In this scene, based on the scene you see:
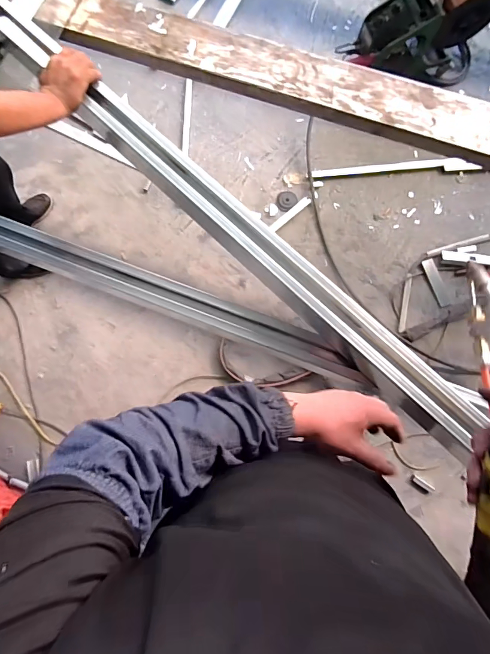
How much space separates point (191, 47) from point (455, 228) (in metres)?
1.245

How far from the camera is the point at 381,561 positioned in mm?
306

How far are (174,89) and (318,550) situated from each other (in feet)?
6.154

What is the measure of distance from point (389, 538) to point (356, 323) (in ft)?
1.233

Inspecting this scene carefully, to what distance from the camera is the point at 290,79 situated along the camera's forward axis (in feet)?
3.101

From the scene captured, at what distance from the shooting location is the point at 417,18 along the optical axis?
1408mm

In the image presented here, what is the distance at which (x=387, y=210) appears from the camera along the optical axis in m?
1.595

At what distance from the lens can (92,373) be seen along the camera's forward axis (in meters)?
1.467

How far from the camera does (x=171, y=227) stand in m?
1.552

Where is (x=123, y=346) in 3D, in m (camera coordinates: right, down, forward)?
(-0.485, 0.072, 1.490)

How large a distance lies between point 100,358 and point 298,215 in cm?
100.1

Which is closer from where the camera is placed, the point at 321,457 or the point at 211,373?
the point at 321,457

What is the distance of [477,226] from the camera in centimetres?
158.6

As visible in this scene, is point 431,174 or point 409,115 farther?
point 431,174

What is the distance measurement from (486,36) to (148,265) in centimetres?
189.0

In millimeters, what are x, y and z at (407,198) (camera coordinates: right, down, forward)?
(687, -554, 1609)

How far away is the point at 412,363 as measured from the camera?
0.634 metres

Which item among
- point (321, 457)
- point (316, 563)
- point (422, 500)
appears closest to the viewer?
point (316, 563)

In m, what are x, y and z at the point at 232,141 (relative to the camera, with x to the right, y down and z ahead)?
(-0.060, -0.830, 1.634)

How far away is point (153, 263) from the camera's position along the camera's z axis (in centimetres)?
150.7

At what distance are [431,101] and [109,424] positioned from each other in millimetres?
1068

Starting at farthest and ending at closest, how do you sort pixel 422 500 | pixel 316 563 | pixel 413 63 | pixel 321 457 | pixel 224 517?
pixel 413 63, pixel 422 500, pixel 321 457, pixel 224 517, pixel 316 563

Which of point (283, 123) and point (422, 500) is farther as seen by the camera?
point (283, 123)
